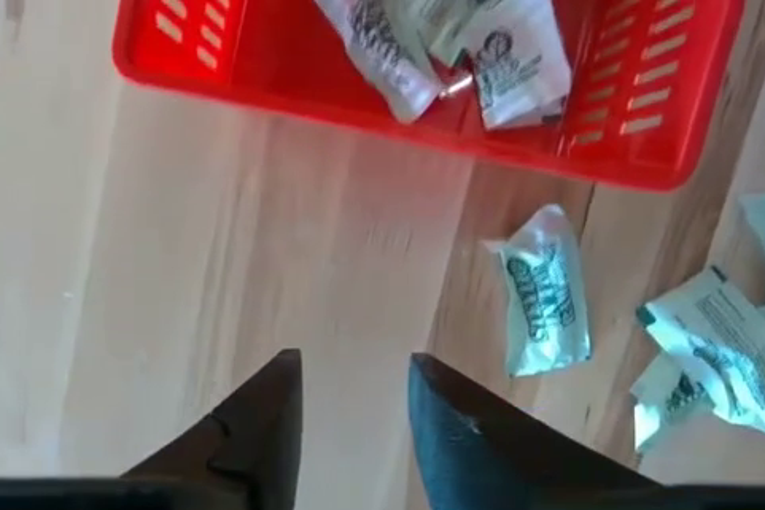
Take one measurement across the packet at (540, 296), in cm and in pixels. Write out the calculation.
Physical size ≈ 5.5 cm
Endpoints: (528, 221), (552, 369)
Size in the image = √((552 - 528)² + (369 - 221)²) = 150 px
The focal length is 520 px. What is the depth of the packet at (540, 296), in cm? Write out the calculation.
Distance from the camera = focal length × physical size / size in the image = 520 × 5.5 / 150 = 19.1 cm
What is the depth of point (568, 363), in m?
0.190
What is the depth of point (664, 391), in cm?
18.1
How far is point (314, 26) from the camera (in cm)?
18.6
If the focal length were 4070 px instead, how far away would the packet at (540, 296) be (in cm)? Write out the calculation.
Distance from the camera = focal length × physical size / size in the image = 4070 × 5.5 / 150 = 149.2 cm
